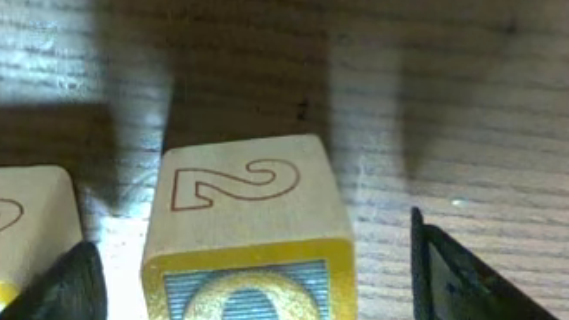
(1) What translation, sideways and vertical only, points the jaws at the block @ 248,253?
Solution: right: 0.00 m, up: 0.02 m
